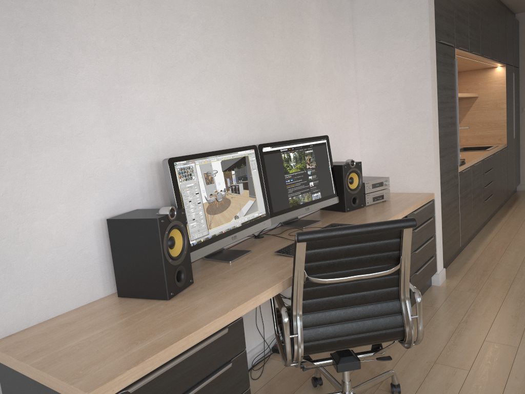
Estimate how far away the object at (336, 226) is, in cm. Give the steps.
Endpoints: (321, 228), (351, 224)
Physical size ≈ 17.6 cm
Size in pixels = √((351 − 321)² + (228 − 224)²) = 30 px
Focal length ≈ 450 px
Distance from the camera = focal length × physical size / size in pixels = 450 × 17.6 / 30 = 264.0 cm
